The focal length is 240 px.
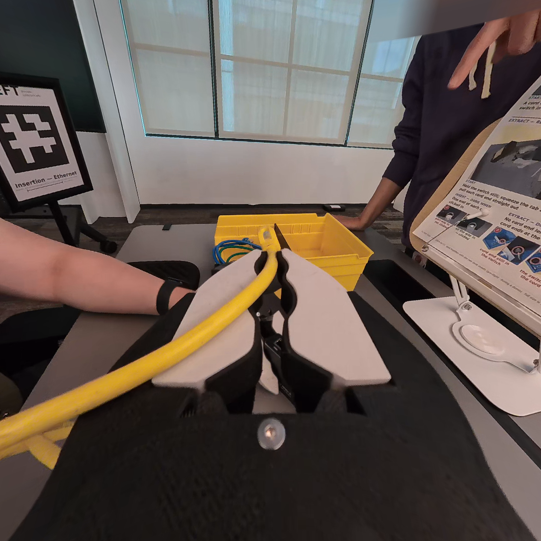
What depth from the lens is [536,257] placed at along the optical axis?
0.928ft

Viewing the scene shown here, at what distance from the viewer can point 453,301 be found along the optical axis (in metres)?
0.505

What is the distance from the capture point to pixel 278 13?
218.3 centimetres

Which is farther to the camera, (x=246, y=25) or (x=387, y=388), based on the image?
(x=246, y=25)

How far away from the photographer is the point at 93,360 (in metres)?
0.351

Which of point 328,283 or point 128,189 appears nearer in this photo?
point 328,283

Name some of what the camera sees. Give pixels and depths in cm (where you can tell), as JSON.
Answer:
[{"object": "white stand", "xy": [485, 345], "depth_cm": 40.1}, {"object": "yellow cord", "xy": [180, 336]}, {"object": "yellow bin", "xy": [317, 246], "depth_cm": 65.6}, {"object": "table", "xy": [90, 330], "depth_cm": 39.6}]

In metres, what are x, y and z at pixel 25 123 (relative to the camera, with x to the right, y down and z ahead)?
(-0.637, -0.384, 0.632)

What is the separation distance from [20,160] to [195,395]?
0.919 meters

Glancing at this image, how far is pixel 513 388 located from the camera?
0.346 m

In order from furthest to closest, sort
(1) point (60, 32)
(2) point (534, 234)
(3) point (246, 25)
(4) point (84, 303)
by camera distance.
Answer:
1. (3) point (246, 25)
2. (1) point (60, 32)
3. (4) point (84, 303)
4. (2) point (534, 234)

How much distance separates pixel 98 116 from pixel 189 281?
116.3 centimetres

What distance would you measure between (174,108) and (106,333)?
273.5 cm

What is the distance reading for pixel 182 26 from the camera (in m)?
2.098

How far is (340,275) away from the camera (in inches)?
18.82

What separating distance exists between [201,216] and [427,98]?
2.448 metres

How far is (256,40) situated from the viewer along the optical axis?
2.253 meters

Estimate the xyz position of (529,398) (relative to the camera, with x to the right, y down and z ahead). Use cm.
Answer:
(36.2, 17.8, 33.4)
